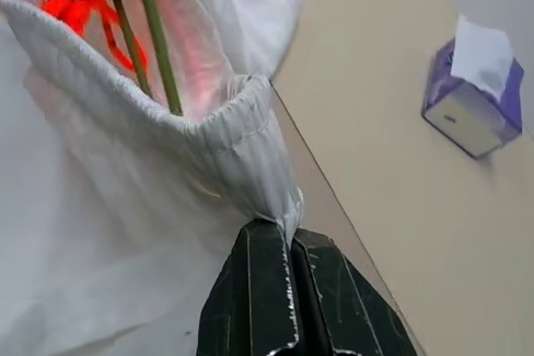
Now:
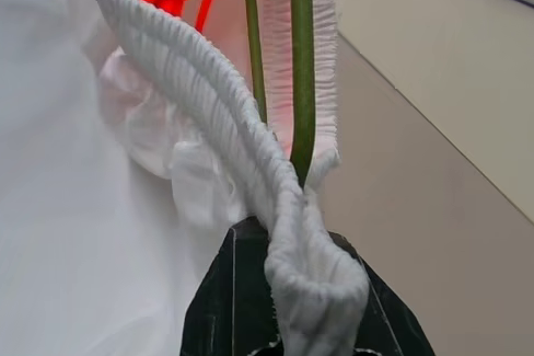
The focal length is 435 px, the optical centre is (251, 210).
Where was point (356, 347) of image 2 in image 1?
on the gripper
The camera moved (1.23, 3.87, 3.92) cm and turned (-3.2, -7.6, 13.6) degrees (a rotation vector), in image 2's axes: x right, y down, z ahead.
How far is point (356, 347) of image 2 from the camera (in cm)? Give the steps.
Same point in image 1: it moves with the camera, so can't triangulate
Depth by eye ≈ 5.9 cm
